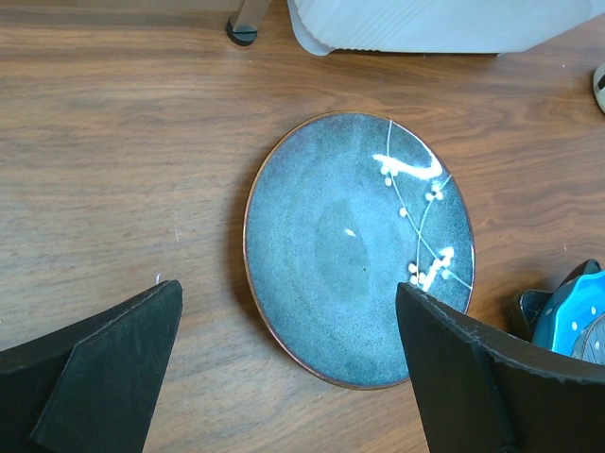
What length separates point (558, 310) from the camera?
1.015 feet

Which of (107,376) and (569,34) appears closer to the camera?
(107,376)

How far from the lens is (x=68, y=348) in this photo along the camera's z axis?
0.260 ft

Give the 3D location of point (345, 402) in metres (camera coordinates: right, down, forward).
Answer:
(0.028, 0.133, 0.281)

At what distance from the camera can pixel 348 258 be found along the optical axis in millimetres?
287

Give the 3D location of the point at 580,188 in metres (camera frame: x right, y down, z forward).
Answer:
(0.351, -0.053, 0.469)

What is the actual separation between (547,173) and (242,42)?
383 millimetres

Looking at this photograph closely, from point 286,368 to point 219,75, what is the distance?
0.22 m

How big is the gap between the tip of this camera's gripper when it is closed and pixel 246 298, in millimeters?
118

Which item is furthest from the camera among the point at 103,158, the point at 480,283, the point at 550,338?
the point at 480,283

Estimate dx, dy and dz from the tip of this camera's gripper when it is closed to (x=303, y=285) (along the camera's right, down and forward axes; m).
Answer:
(0.005, 0.016, 0.116)

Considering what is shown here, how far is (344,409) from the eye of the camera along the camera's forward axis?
28.0cm

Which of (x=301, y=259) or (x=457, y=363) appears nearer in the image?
(x=457, y=363)

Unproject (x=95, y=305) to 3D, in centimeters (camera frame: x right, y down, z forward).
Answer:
(-12.7, 4.5, 21.7)

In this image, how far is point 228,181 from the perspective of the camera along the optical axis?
0.863ft

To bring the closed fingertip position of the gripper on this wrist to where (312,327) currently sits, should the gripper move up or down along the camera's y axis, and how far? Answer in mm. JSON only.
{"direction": "down", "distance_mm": 44}

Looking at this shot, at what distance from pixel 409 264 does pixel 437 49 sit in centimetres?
20.3

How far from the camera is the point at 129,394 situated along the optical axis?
10.3 cm

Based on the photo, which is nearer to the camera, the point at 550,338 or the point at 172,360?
the point at 172,360

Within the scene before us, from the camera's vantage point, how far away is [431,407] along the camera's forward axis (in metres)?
0.11

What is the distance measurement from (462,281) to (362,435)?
151 millimetres

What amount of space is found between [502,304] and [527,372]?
352 mm

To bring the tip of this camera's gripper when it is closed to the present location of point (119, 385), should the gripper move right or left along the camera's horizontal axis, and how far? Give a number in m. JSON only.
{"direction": "left", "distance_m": 0.042}

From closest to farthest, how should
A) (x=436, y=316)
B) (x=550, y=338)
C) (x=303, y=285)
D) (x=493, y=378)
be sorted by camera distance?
(x=493, y=378) → (x=436, y=316) → (x=303, y=285) → (x=550, y=338)

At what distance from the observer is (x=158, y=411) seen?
224 millimetres

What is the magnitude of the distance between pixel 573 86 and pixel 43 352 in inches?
24.76

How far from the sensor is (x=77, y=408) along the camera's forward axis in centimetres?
7.9
